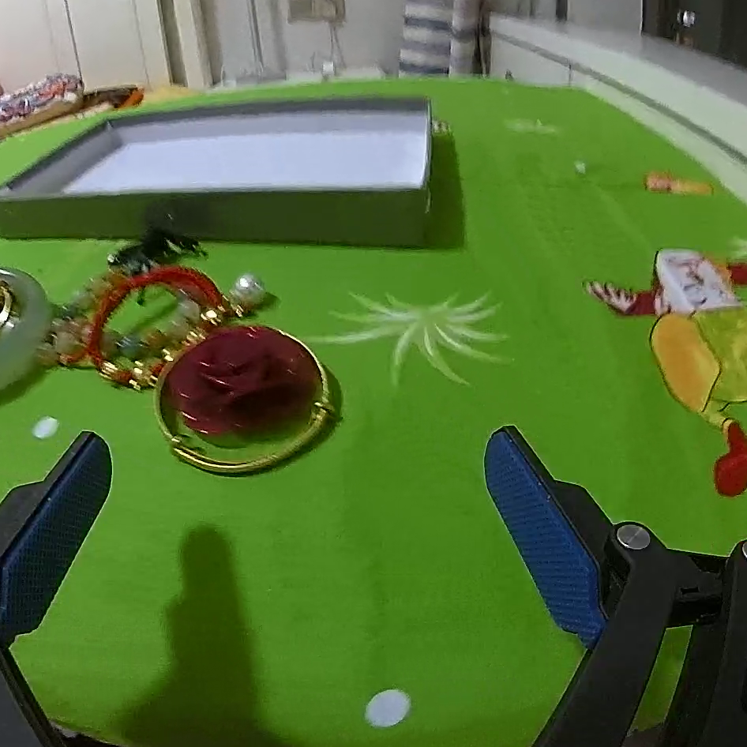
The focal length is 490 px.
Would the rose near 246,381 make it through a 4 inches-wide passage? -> Yep
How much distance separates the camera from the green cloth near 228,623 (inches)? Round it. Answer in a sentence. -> The estimated depth of the green cloth near 228,623 from the camera is 4 inches.
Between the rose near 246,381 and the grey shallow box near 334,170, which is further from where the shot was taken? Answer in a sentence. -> Comparing how far the grey shallow box near 334,170 and the rose near 246,381 are from the camera, the farther is the grey shallow box.
